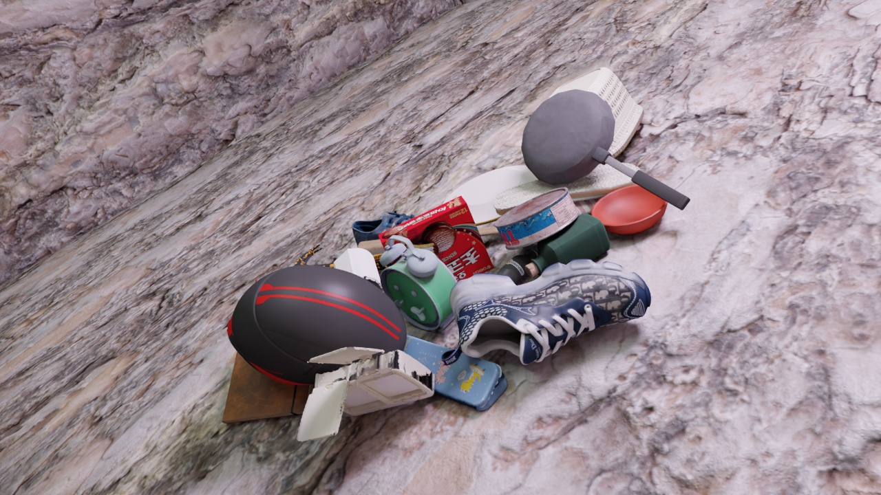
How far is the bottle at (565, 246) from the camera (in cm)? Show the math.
Opposite edges: (537, 269), (603, 225)
Actual span parallel to the image plane ≈ 12.4 cm
Apparent span = √((603 − 537)² + (269 − 225)²) = 79 px
Focal length ≈ 630 px
Depth = focal length × actual span ÷ apparent span = 630 × 12.4 ÷ 79 = 98.9 cm
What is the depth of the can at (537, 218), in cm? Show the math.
Opposite edges: (501, 237), (573, 201)
Actual span parallel to the image plane ≈ 12.9 cm
Apparent span = √((573 − 501)² + (237 − 201)²) = 80 px
Depth = focal length × actual span ÷ apparent span = 630 × 12.9 ÷ 80 = 101.6 cm
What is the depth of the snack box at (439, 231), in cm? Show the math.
Opposite edges: (381, 243), (467, 203)
Actual span parallel to the image plane ≈ 15.9 cm
Apparent span = √((467 − 381)² + (243 − 203)²) = 95 px
Depth = focal length × actual span ÷ apparent span = 630 × 15.9 ÷ 95 = 105.4 cm
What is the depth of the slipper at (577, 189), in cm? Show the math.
Opposite edges: (494, 206), (625, 175)
Actual span parallel to the image plane ≈ 24.1 cm
Apparent span = √((625 − 494)² + (206 − 175)²) = 135 px
Depth = focal length × actual span ÷ apparent span = 630 × 24.1 ÷ 135 = 112.5 cm
